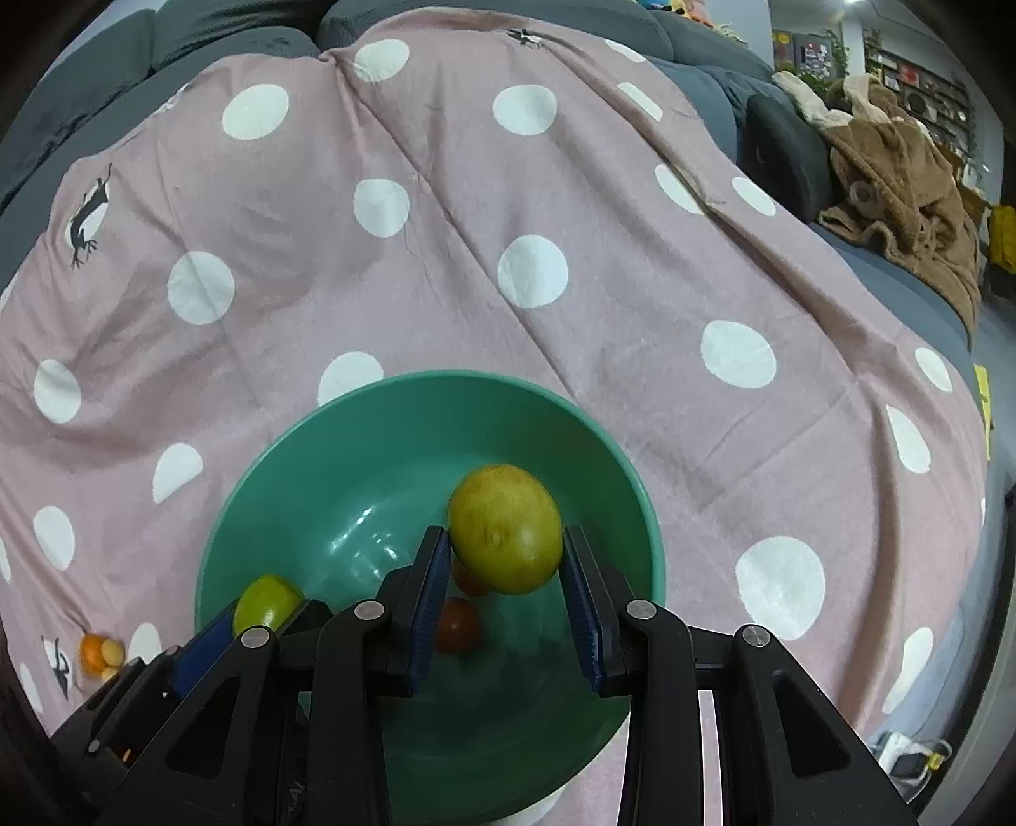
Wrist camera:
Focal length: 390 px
(1) Please say which way the bowl near x=336, y=506 must be moved horizontally for it to be centred in this photo.
A) left
B) right
Solution: B
(2) the move from the green fruit near x=270, y=598 to the yellow-green fruit near x=502, y=517 in camera left/right, up/down, forward/back?
A) right by 3.5 in, down by 1.5 in and back by 0.5 in
B) left by 3.5 in, up by 1.5 in and back by 0.5 in
C) right by 3.5 in, up by 1.5 in and back by 0.5 in
D) left by 3.5 in, down by 1.5 in and back by 0.5 in
Solution: C
(3) Is the width of the yellow-green fruit near x=502, y=517 greater than 2 in?
A) Yes
B) No
Solution: B
(4) What is the camera-frame offset (left/right, up/down, forward/back) of the spotted cloth near x=446, y=190 relative to the yellow-green fruit near x=502, y=517?
A) right by 2.3 in, down by 10.3 in and forward by 8.6 in
B) left by 2.3 in, down by 10.3 in and forward by 8.6 in
C) left by 2.3 in, up by 10.3 in and forward by 8.6 in
D) right by 2.3 in, up by 10.3 in and forward by 8.6 in
Solution: C
(5) hey, quick one: if someone slid the yellow-green fruit near x=502, y=517 over to the bowl near x=336, y=506, would it be getting closer to the camera or farther from it?
A) closer
B) farther
Solution: B
